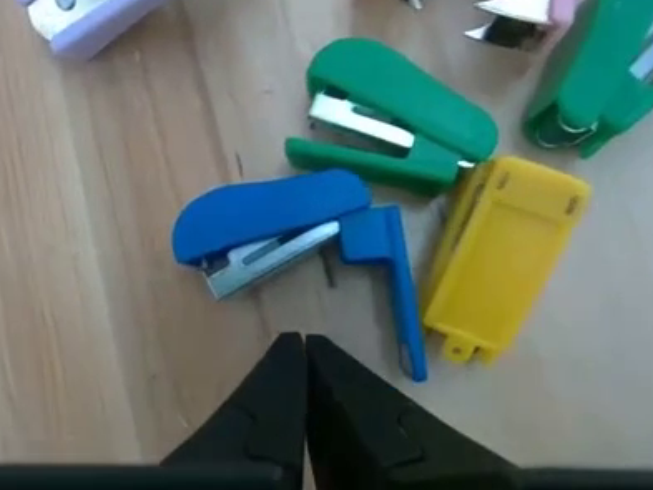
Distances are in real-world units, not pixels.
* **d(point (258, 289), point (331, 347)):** 1.1 inches
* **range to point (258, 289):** 4.6 inches
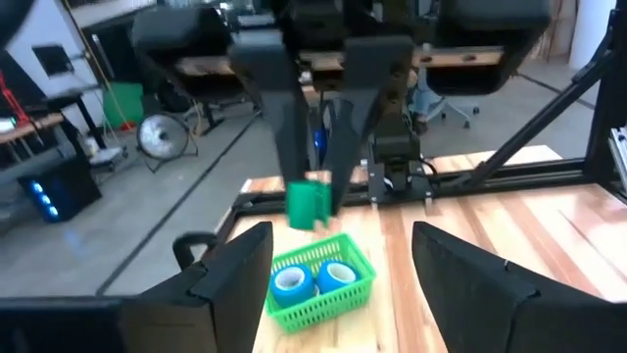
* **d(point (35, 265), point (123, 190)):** 44.9 inches
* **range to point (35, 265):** 93.2 inches
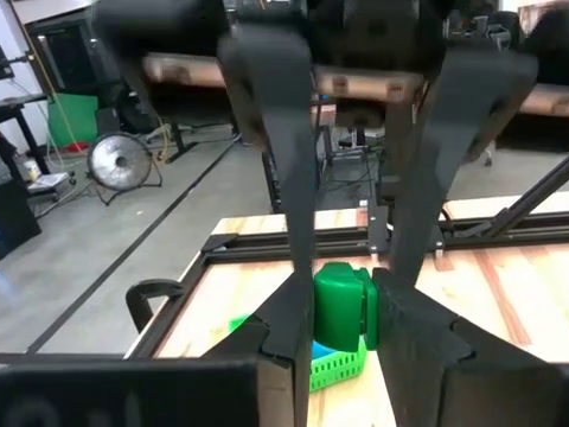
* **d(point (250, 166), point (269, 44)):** 157.3 inches
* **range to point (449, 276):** 22.4 inches
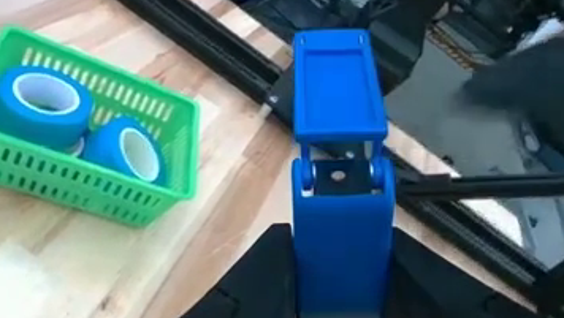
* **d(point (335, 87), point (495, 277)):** 23.8 inches
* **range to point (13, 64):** 14.6 inches
